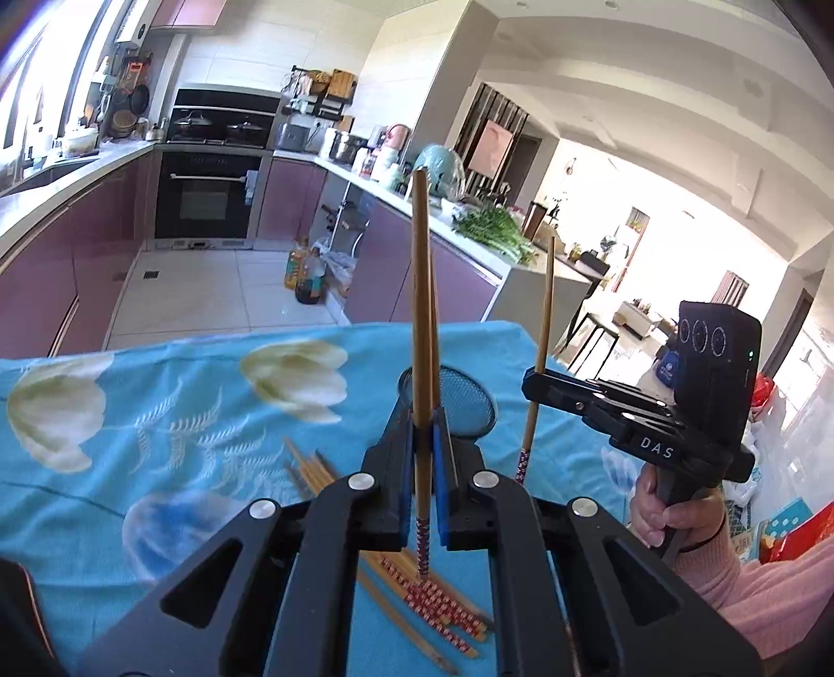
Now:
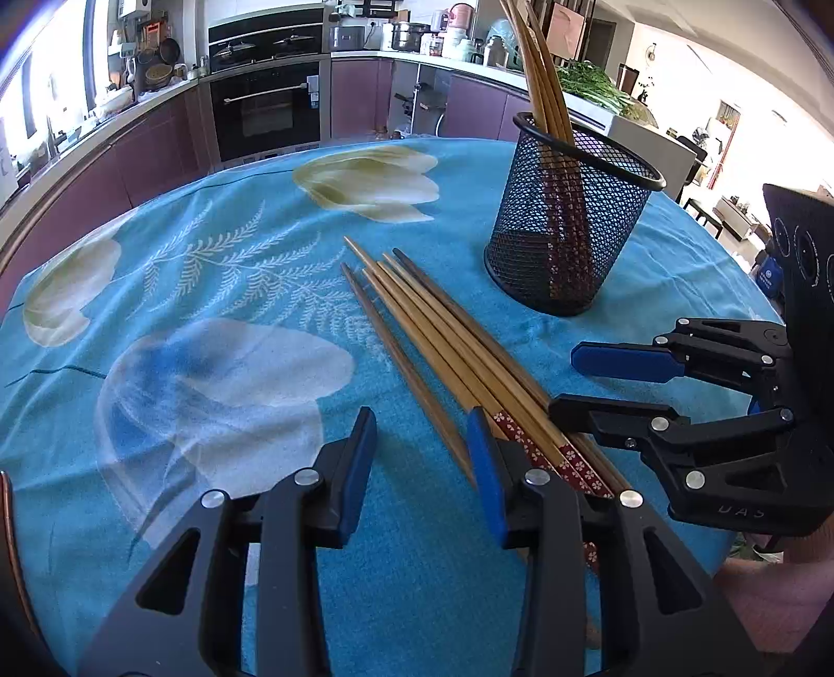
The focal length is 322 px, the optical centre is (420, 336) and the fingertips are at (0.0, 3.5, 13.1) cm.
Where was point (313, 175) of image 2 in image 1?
[255, 368]
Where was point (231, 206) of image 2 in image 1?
[197, 388]
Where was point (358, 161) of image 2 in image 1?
[289, 357]
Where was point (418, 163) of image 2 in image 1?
[333, 359]
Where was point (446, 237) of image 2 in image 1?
[351, 437]
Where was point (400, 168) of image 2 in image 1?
[319, 364]
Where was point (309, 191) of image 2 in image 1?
[254, 384]
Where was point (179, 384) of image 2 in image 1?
[192, 534]
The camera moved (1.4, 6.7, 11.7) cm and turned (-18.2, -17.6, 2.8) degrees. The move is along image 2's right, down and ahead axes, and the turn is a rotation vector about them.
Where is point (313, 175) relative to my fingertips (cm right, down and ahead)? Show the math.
Same point in image 1: (255, 368)
Lens distortion: too large to triangulate
Depth ≈ 23.1 cm
Right of the camera ≈ -8.9 cm
Down from the camera ≈ -13.3 cm
From the fingertips = (right, down, depth) - fingertips = (-8.9, -13.3, 23.1) - (0.0, 3.5, 13.1) = (-8.9, -16.8, 10.0) cm
Between the fingers? no
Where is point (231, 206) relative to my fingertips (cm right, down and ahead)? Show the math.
Same point in image 1: (197, 388)
Lens distortion: too large to triangulate
Depth ≈ 19.9 cm
Right of the camera ≈ -14.3 cm
Down from the camera ≈ -9.9 cm
From the fingertips = (right, down, depth) - fingertips = (-14.3, -9.9, 19.9) - (0.0, 3.5, 13.1) = (-14.3, -13.4, 6.8) cm
Between the fingers? no
